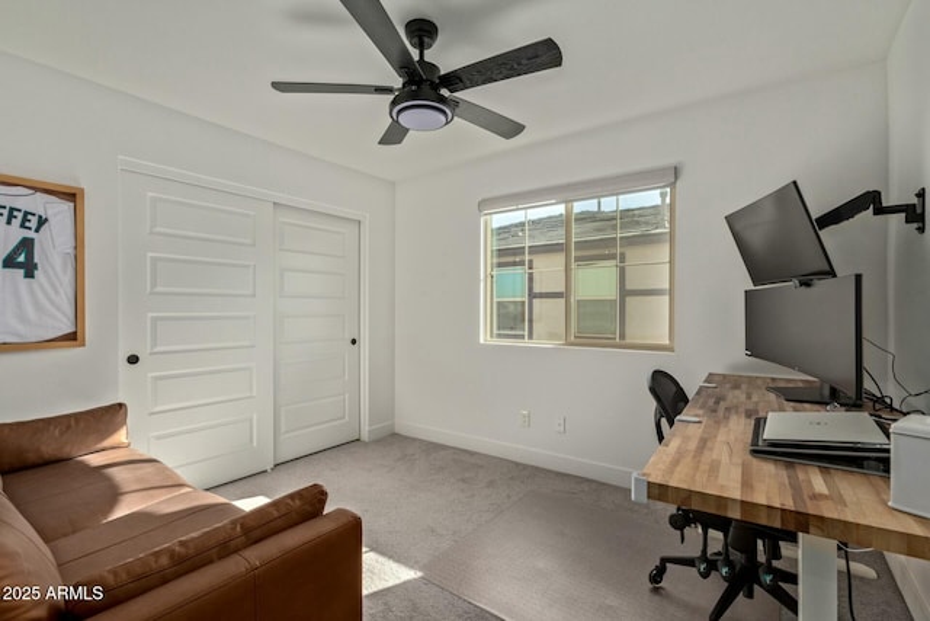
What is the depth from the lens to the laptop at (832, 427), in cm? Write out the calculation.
Edge pixels: (763, 428), (885, 434)
Real size across the view ≈ 34.5 cm
Size in pixels = √((885 - 763)² + (434 - 428)²) = 122 px
Focal length ≈ 430 px
Distance from the camera = focal length × real size / size in pixels = 430 × 34.5 / 122 = 121.6 cm
